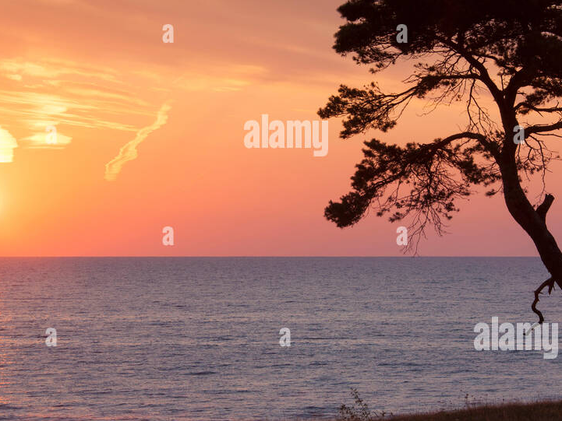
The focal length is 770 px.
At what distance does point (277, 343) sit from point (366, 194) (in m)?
53.5

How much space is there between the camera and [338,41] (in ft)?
73.0

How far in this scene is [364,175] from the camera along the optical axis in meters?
23.2

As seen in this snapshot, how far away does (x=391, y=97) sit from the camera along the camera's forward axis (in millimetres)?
23301

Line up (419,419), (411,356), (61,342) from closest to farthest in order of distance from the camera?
(419,419) → (411,356) → (61,342)

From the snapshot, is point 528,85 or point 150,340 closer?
point 528,85

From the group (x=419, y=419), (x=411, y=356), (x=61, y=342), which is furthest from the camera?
(x=61, y=342)

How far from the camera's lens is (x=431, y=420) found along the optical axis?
1998 centimetres

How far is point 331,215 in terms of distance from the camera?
22.8 meters

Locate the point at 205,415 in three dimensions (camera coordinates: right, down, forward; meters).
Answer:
(-4.22, 11.46, 43.41)

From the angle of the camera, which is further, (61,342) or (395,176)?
(61,342)

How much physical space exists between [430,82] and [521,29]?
295 cm

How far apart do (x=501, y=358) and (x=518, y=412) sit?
156ft

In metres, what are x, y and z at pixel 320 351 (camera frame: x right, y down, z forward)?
(3.61, 12.77, 70.21)

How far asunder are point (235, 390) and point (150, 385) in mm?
6455

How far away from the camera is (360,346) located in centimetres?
7282

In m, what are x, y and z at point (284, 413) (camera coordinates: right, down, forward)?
(0.18, 11.39, 43.60)

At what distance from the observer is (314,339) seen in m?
79.5

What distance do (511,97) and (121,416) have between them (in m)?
30.6

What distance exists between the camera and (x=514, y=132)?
22212mm

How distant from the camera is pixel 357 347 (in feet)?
237

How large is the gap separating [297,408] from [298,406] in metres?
0.45

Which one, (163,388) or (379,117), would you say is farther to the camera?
(163,388)
